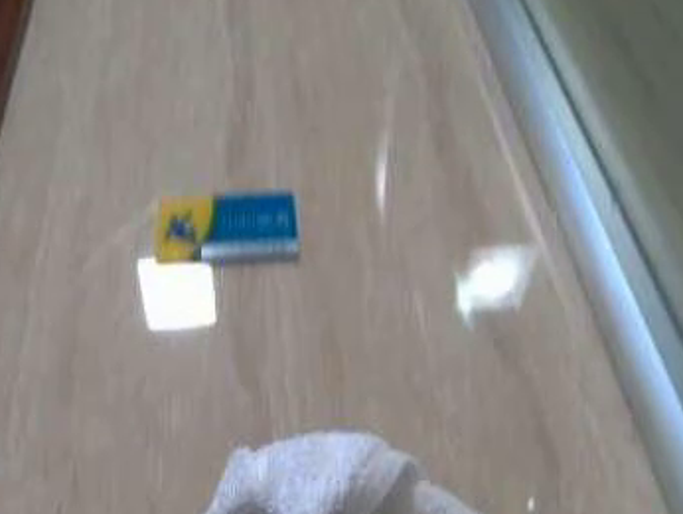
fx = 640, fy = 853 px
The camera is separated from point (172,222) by 19.2 inches.
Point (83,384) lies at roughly 15.8 inches from the camera.
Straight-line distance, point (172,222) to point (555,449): 11.6 inches.
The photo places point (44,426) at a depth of 15.0 inches.
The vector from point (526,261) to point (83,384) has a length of 12.8 inches.
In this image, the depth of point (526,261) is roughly 19.6 inches.
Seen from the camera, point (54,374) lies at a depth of 15.9 inches.
